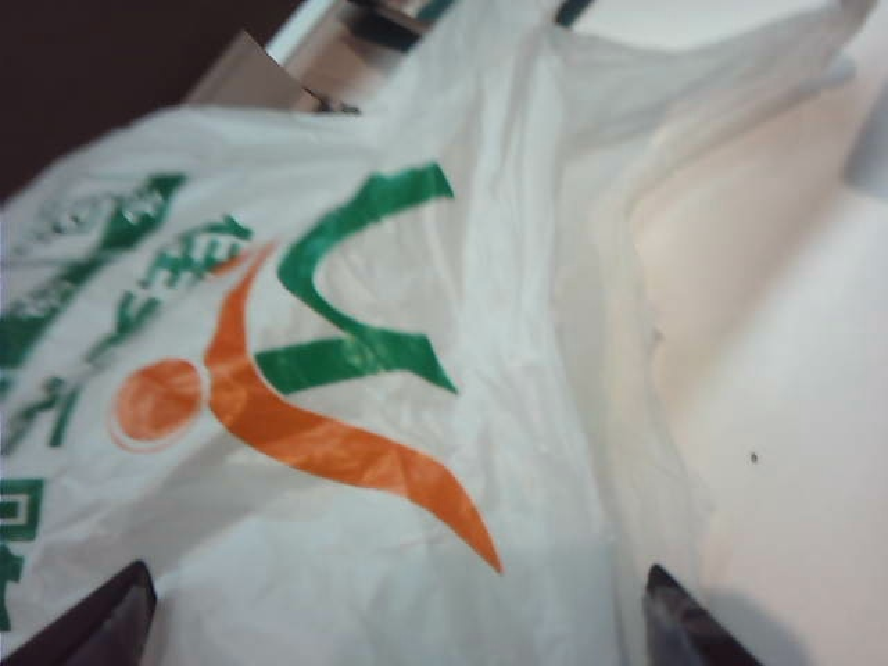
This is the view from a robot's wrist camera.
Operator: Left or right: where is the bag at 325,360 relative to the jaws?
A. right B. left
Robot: B. left
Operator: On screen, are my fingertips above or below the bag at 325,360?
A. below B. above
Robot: A. below
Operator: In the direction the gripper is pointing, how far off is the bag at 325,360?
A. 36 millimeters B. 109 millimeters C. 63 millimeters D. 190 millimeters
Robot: A. 36 millimeters
